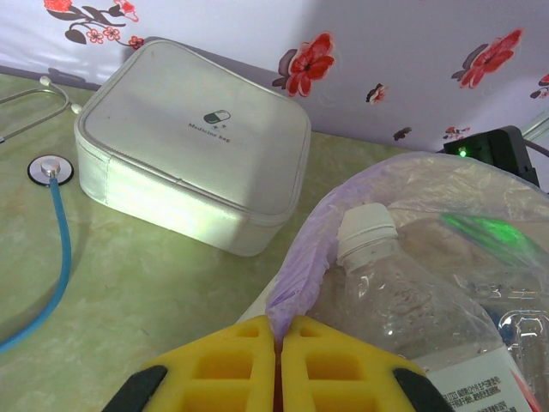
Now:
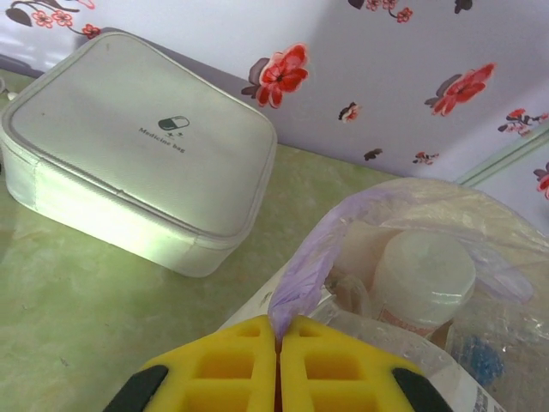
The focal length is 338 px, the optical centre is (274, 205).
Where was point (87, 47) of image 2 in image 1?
[135, 56]
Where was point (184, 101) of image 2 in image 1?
[223, 96]
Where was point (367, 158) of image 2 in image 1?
[397, 138]
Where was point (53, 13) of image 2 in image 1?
[104, 29]
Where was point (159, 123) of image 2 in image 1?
[205, 117]
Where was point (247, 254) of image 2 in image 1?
[291, 234]
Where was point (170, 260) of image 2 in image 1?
[224, 241]
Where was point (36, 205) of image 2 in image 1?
[106, 199]
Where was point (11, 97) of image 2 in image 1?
[75, 108]
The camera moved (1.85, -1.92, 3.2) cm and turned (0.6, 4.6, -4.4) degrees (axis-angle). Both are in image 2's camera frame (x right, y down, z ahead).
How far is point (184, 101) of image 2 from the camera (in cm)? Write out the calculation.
Same point in image 1: (223, 96)
Lens distortion: small
Without the rotation = (223, 96) rotated by (-0.6, -4.6, 4.4) degrees = (204, 94)
Parallax in x = 204 - 184 = 20 px
Pixels from centre = 204 - 274 = -70 px
Depth = (focal length × move right - pixels from centre × move ahead) / parallax = (338 × 1.85 - (-70) × 3.2) / 20 = (625.3 - (-224)) / 20 = 849.3 / 20 = 42.5 cm
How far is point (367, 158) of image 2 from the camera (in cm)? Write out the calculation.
Same point in image 1: (397, 138)
Lens distortion: small
Without the rotation = (397, 138) rotated by (-0.6, -4.6, 4.4) degrees = (371, 152)
Parallax in y = 152 - 158 = -6 px, too small to triangulate
Depth ≈ 72.7 cm
